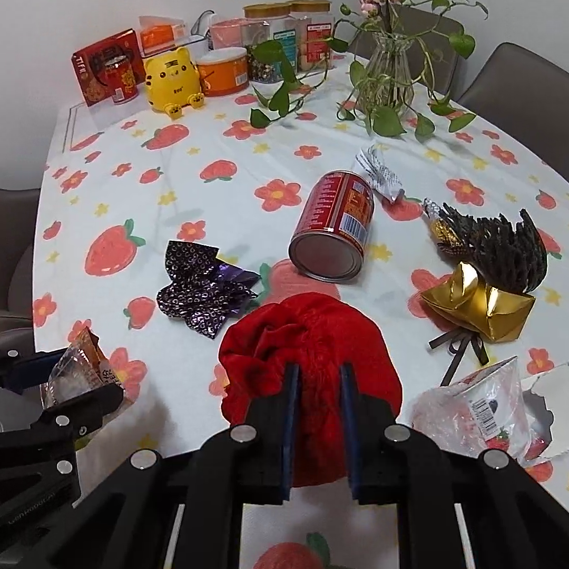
Which side should I shove the gold bow from, left or right, so it slides out of the frame across the more distant side edge?
right

Would the gold bow appear on the right or left if this photo were shown unmirrored?
right

Which of the red cloth ball or the gold bow would a ball rolled straight from the camera at constant speed hit first, if aimed at each in turn?
the red cloth ball

Suppose a depth sensor's output is colored so far things are bright and near things are dark. Which of the red cloth ball or the gold bow shows up darker?
the red cloth ball

